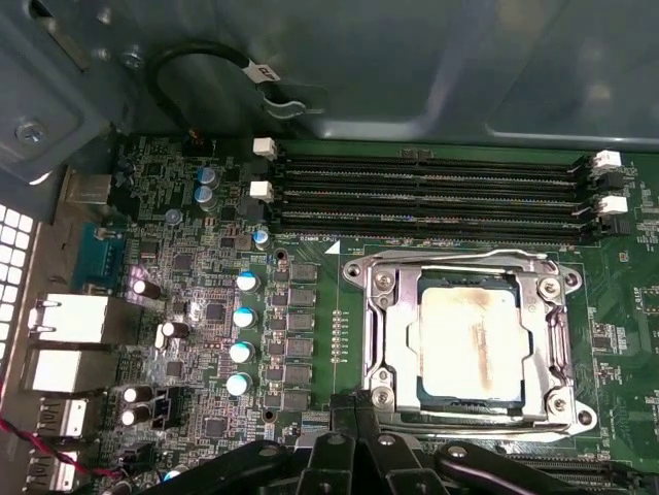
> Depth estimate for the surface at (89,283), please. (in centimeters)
17 centimeters
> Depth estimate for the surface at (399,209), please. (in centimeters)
18 centimeters
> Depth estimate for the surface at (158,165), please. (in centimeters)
19 centimeters
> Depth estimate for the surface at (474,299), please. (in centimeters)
17 centimeters
